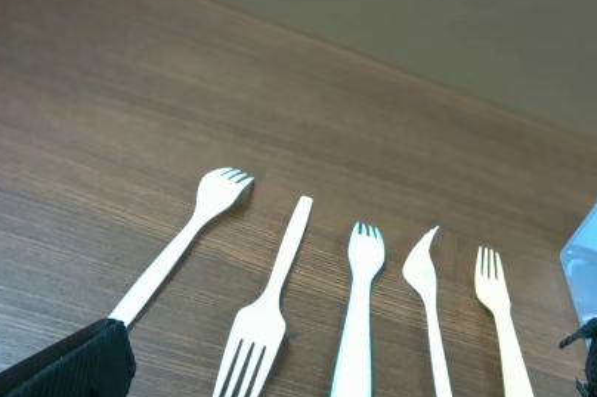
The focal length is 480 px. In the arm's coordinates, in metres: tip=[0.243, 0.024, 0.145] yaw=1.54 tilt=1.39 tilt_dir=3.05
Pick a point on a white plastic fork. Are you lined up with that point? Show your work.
White plastic fork: pixel (223, 182)
Spot straight below the gripper: below the image
Gap right in the image: about -0.053 m
Gap up in the image: about 0.207 m
Image right, in the arm's axes = (cos(yaw), sin(yaw)) = (cos(1.54), sin(1.54)) = (0.031, 1.000)
Image up, in the arm's axes = (-sin(yaw), cos(yaw)) = (-1.000, 0.031)
Move = gap right * image right + gap up * image up = -0.053 * (0.031, 1.000) + 0.207 * (-1.000, 0.031) = (-0.209, -0.047) m
Goal = tip + move = (0.243, 0.024) + (-0.209, -0.047) = (0.034, -0.023) m
Distance to move = sqrt((-0.209)^2 + (-0.047)^2) = 0.214 m
Lined up (within 0.02 m)? 0.214 >= 0.02, so no
